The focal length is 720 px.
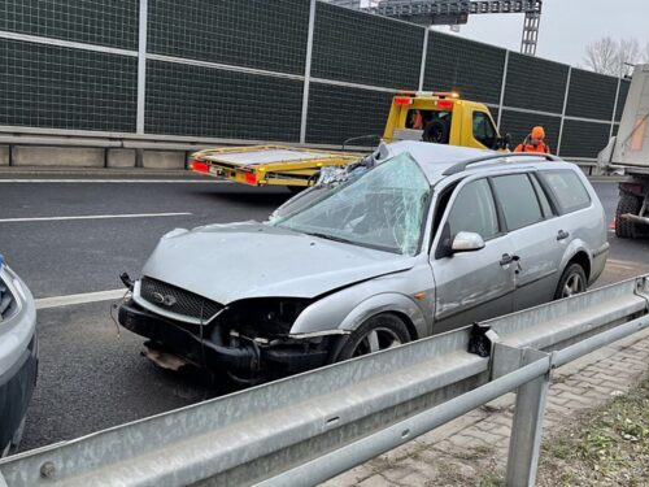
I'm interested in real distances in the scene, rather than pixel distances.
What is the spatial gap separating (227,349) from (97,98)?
42.6ft

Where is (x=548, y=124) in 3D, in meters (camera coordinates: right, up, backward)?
(9.07, 4.84, -29.41)

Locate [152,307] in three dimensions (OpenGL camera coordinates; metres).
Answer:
(-1.02, -0.38, -4.22)

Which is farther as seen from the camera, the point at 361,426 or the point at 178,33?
the point at 178,33

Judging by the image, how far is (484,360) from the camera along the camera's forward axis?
3.03 metres

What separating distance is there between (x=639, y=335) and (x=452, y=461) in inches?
130

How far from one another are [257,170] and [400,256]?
702cm

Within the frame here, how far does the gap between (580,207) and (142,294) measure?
13.2 ft

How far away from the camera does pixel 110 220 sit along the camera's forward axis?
9.50 m

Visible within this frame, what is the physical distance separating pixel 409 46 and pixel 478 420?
19.7 metres

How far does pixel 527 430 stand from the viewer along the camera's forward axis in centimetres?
304

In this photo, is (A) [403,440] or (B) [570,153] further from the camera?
(B) [570,153]

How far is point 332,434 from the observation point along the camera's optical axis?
243cm

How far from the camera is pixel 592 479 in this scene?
3.50 meters

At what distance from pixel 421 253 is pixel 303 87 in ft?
51.6

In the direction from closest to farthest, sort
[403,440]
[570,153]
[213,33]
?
1. [403,440]
2. [213,33]
3. [570,153]

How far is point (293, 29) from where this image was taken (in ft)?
62.1

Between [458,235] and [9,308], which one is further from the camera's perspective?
[458,235]

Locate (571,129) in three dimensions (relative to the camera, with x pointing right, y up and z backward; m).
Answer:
(10.59, 4.90, -31.14)

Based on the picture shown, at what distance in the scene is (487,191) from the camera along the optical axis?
5.34 meters

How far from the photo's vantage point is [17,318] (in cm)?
282

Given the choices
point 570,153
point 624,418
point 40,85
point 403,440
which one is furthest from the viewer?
point 570,153

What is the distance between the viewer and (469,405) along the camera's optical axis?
2.44 meters
